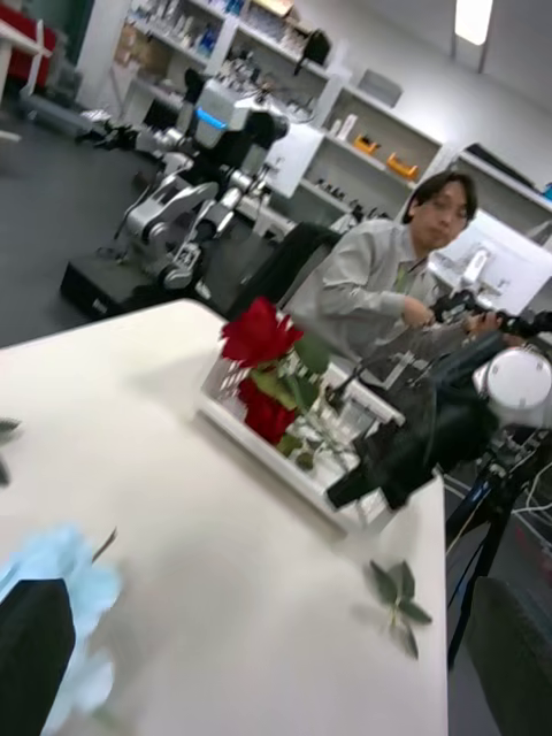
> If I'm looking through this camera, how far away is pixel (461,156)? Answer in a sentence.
I'd say 508.8 centimeters.
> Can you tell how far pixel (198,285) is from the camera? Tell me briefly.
262.0 centimeters, roughly.
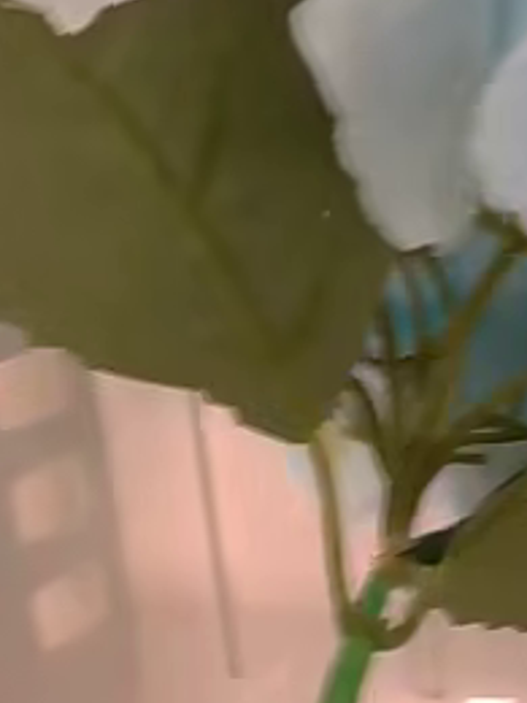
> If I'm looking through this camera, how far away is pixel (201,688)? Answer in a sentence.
I'd say 25.5 centimeters.
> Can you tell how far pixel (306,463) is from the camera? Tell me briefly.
23.3 centimeters, roughly.
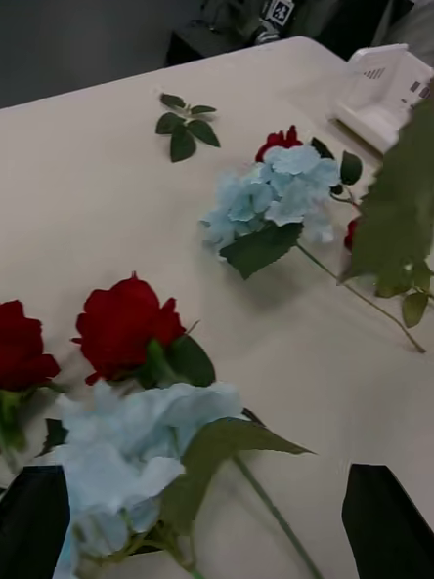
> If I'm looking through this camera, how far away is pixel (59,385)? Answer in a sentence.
I'd say 29.3 centimeters.
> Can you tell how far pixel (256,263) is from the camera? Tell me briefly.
35.4 centimeters, roughly.
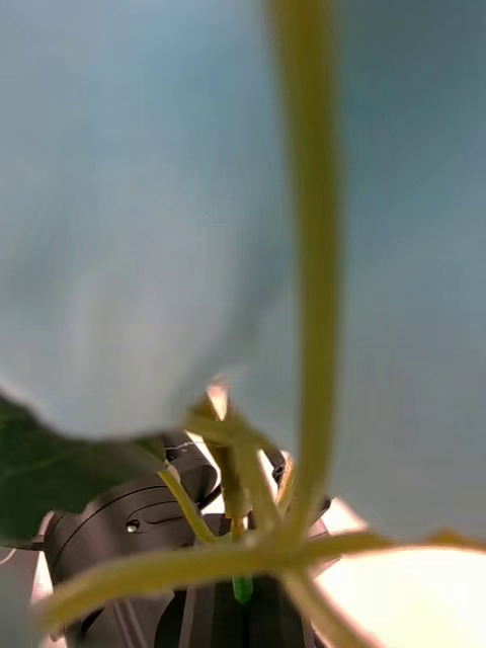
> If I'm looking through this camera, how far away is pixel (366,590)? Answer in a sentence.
I'd say 34.2 centimeters.
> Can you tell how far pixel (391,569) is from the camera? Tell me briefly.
34.7 centimeters, roughly.
